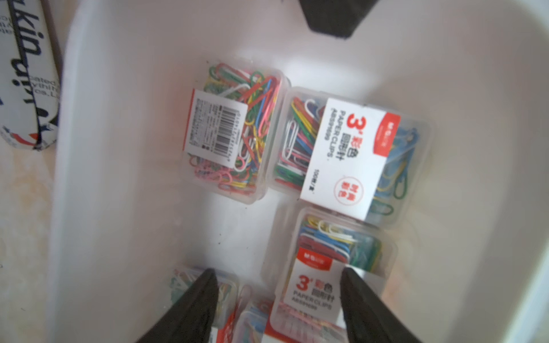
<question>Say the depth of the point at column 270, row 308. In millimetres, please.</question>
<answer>126</answer>
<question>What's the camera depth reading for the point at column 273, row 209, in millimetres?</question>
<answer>127</answer>
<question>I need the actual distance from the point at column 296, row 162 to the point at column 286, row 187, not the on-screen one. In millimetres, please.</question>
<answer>15</answer>
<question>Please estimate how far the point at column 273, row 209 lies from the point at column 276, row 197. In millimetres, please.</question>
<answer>8</answer>
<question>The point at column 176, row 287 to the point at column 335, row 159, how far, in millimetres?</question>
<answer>154</answer>
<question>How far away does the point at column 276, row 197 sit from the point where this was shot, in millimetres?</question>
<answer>125</answer>
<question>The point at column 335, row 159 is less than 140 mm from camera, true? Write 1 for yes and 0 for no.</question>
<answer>1</answer>
